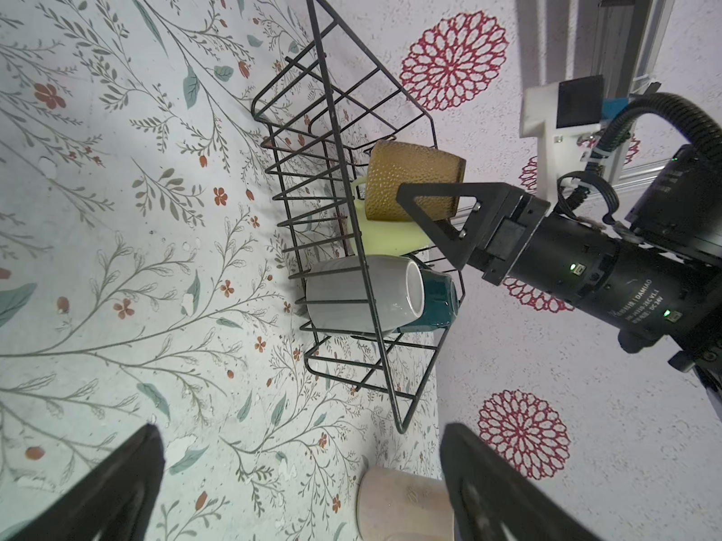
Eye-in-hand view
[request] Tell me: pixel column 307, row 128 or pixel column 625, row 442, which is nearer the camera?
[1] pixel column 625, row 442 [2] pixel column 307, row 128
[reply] 2
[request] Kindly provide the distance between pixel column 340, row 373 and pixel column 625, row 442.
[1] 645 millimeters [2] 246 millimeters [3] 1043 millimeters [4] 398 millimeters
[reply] 1
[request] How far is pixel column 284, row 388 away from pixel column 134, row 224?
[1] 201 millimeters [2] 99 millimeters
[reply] 1
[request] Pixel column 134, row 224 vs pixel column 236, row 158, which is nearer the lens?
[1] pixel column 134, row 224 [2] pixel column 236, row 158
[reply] 1
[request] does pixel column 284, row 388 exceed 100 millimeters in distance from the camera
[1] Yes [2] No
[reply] 1
